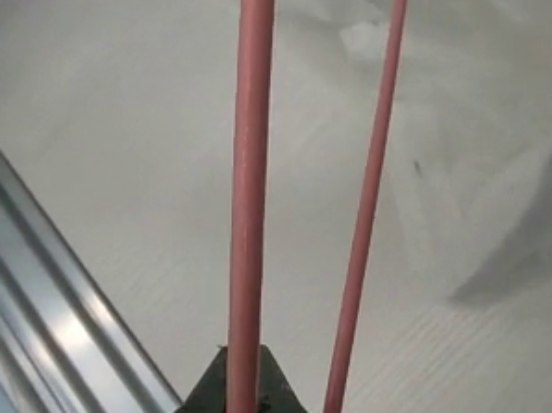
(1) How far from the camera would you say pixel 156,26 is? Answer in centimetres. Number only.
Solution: 45.3
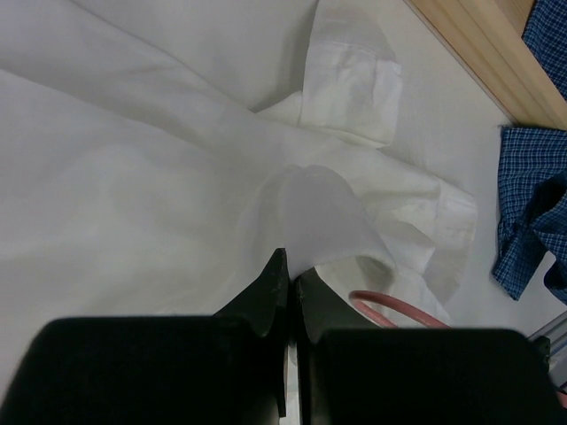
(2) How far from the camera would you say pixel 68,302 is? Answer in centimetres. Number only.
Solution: 22.6
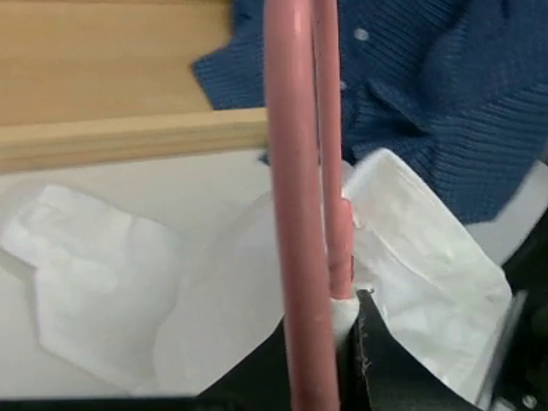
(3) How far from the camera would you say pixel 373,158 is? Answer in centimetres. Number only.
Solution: 23.0
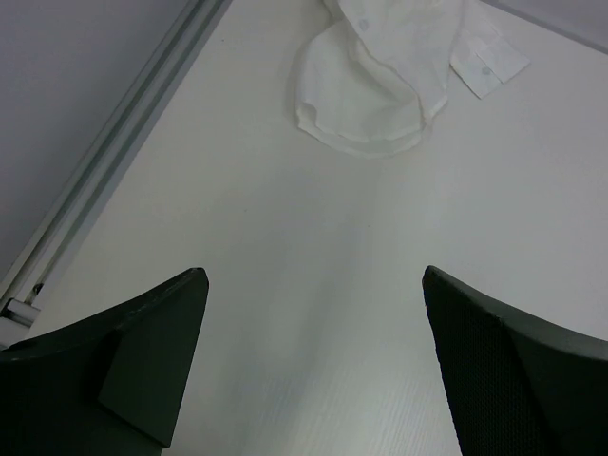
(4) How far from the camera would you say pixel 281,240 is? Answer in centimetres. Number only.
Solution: 40.0
